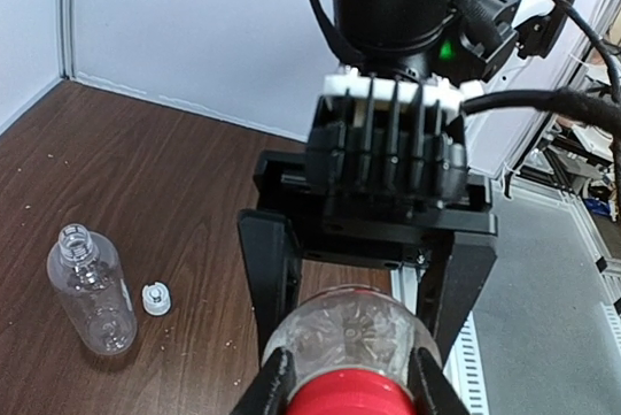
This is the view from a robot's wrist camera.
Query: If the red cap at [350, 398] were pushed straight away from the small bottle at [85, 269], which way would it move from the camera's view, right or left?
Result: Right.
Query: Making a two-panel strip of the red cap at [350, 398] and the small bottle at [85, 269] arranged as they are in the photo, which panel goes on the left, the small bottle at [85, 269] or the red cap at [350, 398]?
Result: The small bottle.
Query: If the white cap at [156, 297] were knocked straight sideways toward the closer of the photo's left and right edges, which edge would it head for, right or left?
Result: Left.
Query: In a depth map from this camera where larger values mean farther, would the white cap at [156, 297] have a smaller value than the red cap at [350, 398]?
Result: No.
